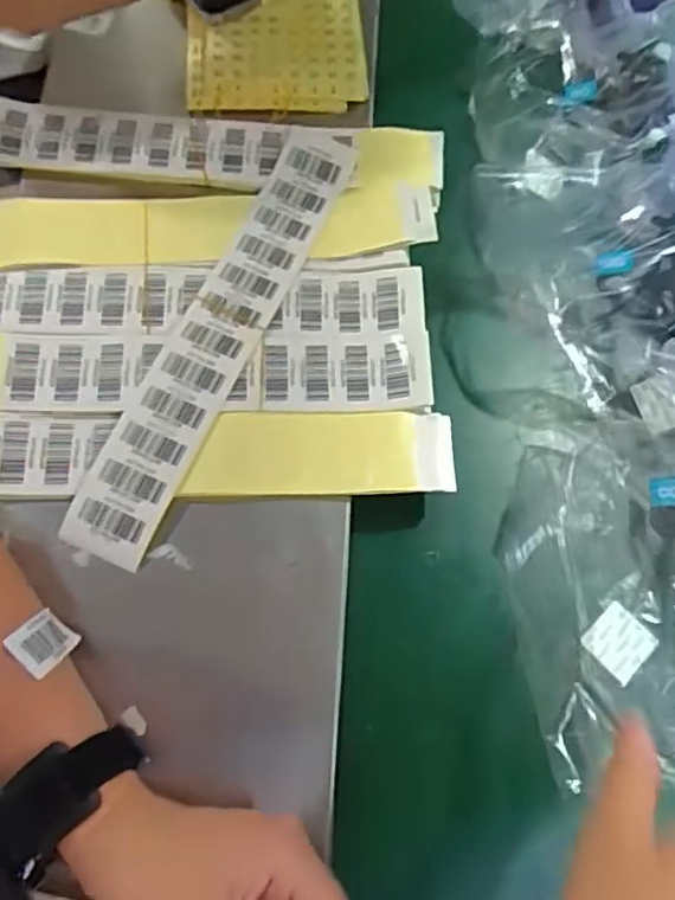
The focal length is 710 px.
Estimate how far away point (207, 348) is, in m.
0.458
